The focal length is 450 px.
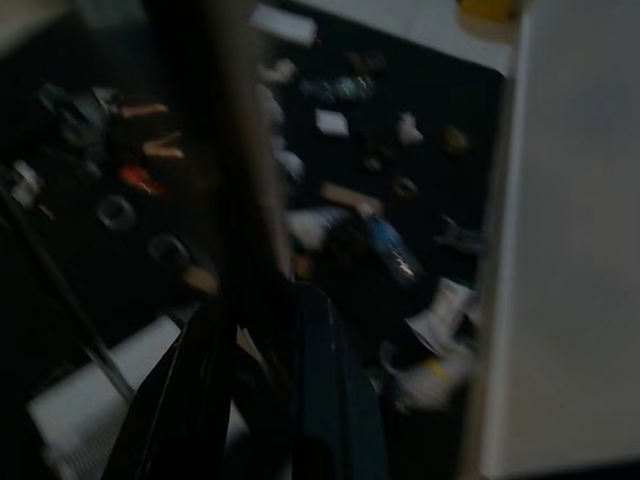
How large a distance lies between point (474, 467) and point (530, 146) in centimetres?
67.0

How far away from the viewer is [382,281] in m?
0.898

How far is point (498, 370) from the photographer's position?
743 mm

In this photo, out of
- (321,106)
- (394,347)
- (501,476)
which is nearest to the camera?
(501,476)

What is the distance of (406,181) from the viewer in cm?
105.8

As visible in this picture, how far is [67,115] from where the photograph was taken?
98.3cm

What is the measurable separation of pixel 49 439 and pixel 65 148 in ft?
1.971

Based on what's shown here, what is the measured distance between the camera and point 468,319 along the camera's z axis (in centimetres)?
88.6

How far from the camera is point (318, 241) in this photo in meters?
0.861

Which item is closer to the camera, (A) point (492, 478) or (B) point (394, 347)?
(A) point (492, 478)

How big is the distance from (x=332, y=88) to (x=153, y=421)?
1.196 meters

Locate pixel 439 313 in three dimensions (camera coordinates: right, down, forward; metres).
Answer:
(0.224, 0.140, 0.861)

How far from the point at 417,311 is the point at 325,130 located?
49.1cm

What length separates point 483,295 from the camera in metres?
0.902

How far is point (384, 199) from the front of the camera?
102.1cm

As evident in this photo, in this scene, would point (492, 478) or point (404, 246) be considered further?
point (404, 246)

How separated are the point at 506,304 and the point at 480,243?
19.2 cm

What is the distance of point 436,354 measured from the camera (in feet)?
2.652

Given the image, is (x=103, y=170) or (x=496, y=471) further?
(x=103, y=170)

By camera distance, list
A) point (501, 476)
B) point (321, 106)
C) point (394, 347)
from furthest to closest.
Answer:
point (321, 106) > point (394, 347) > point (501, 476)

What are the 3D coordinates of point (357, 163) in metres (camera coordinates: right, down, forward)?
(0.087, -0.180, 1.069)

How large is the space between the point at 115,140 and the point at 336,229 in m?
0.505

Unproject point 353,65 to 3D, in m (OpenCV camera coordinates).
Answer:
(0.092, -0.493, 1.278)
